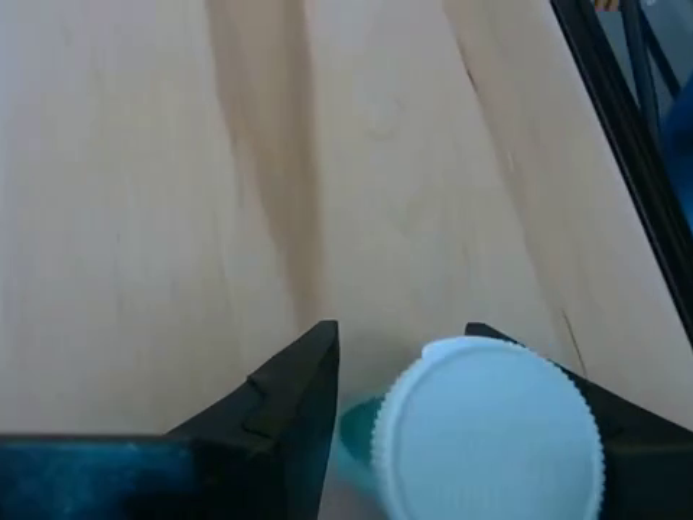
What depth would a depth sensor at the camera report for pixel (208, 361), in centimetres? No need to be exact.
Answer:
Roughly 11 centimeters.
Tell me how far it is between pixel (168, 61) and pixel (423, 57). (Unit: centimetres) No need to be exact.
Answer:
Roughly 8 centimeters.
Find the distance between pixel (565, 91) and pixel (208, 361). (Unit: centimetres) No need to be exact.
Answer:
Roughly 15 centimeters.
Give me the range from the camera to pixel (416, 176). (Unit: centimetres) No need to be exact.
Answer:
Roughly 15 centimeters.
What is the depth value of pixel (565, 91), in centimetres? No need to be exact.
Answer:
Roughly 17 centimeters.
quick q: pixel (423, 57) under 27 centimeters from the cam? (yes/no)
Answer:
Yes.
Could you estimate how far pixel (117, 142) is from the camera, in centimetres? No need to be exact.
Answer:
Roughly 12 centimeters.
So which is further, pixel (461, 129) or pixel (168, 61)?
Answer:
Pixel (461, 129).
